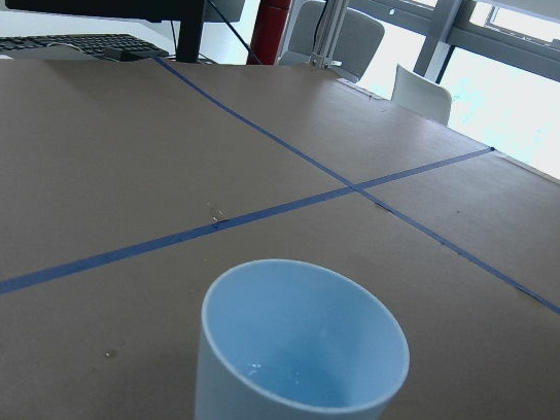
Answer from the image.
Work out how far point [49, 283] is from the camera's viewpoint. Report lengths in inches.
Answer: I'd estimate 10.8 inches.
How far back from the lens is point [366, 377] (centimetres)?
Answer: It's about 19.6 centimetres away.
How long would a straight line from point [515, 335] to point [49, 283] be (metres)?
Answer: It's about 0.321 metres.
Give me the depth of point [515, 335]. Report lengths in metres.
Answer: Depth: 0.352 metres.
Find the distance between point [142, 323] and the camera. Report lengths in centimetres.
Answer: Depth: 26.6 centimetres.
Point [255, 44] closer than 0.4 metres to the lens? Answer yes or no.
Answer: No.
